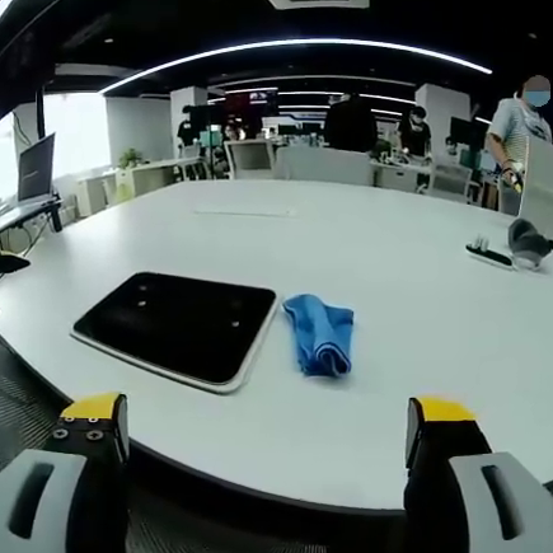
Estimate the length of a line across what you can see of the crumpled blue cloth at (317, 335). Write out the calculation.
Actual span ~ 5.7 cm
Edge pixels: (293, 334), (351, 337)
Span in the image = sqrt((351 - 293)**2 + (337 - 334)**2) = 58 px
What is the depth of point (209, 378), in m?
0.215
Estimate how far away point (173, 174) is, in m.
4.216
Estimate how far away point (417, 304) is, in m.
0.297
